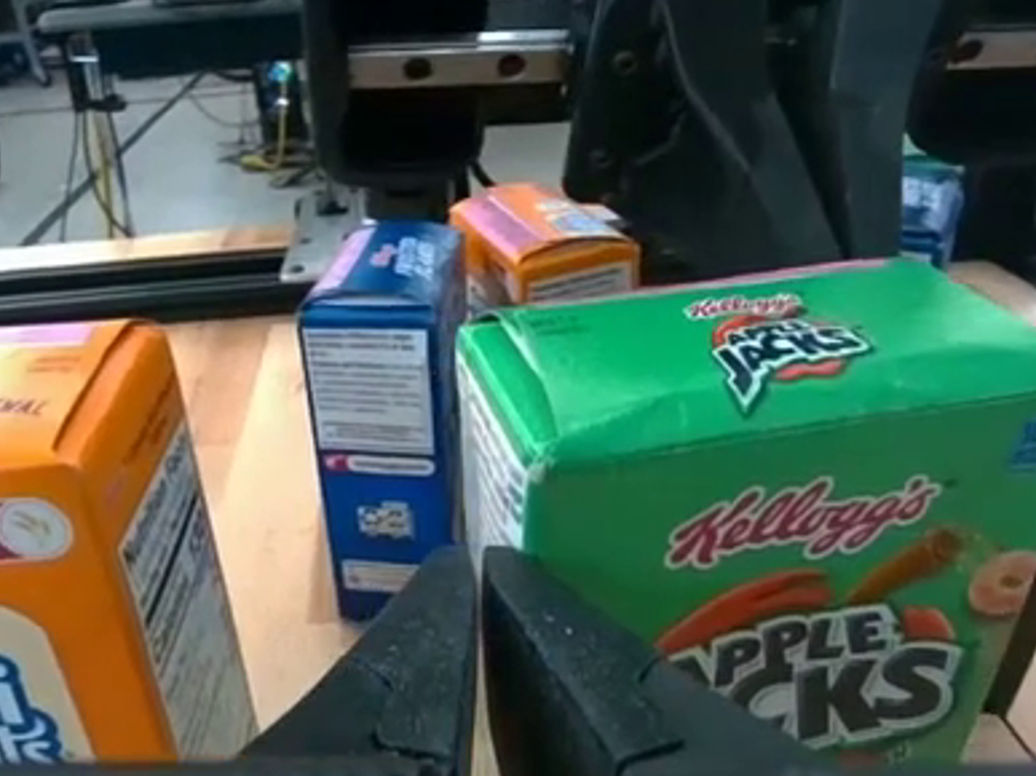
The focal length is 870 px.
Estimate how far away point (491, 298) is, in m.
0.300
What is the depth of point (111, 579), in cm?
11.2
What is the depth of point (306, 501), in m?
0.375
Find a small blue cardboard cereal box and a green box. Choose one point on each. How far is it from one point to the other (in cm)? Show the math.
Small blue cardboard cereal box: pixel (381, 311), depth ≈ 24.5 cm
Green box: pixel (774, 448), depth ≈ 10.0 cm
Offset across the image ≈ 6.0 cm
Depth offset = 24.5 − 10.0 = 14.5 cm
Distance = √(offset across the image² + depth offset²) = √(6.0² + 14.5²) = 15.7 cm
